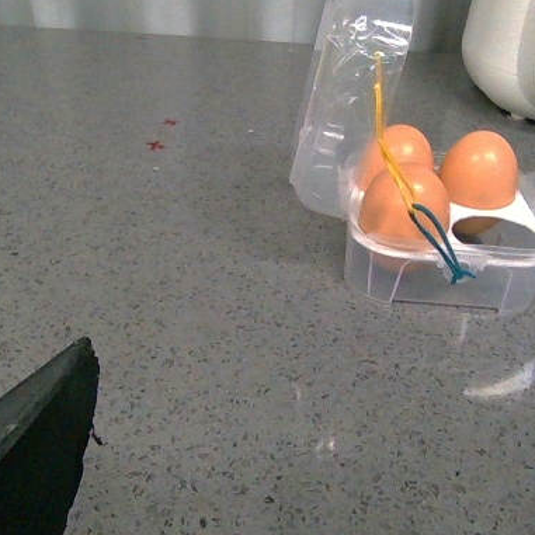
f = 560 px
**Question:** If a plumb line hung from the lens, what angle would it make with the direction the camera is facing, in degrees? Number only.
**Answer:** 55

